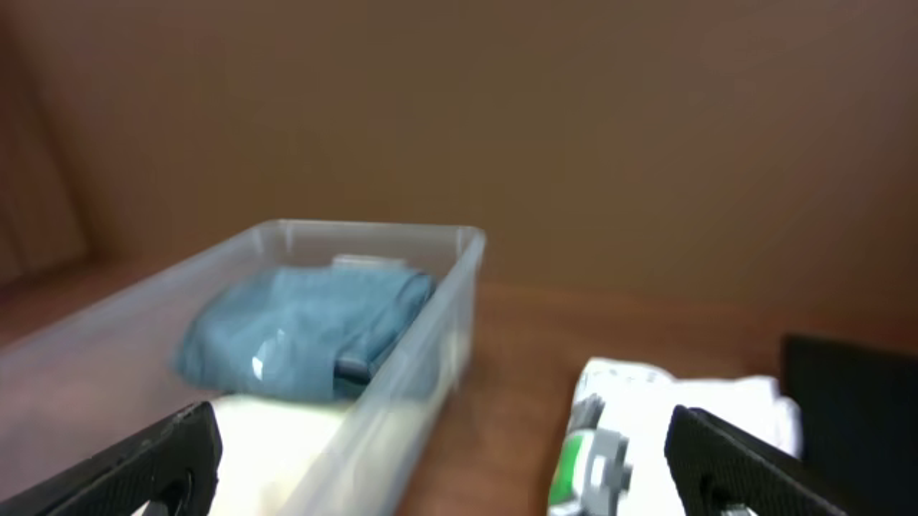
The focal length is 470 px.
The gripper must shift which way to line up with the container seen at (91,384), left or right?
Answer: left
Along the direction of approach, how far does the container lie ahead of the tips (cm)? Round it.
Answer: around 21 centimetres
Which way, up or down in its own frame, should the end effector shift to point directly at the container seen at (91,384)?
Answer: down
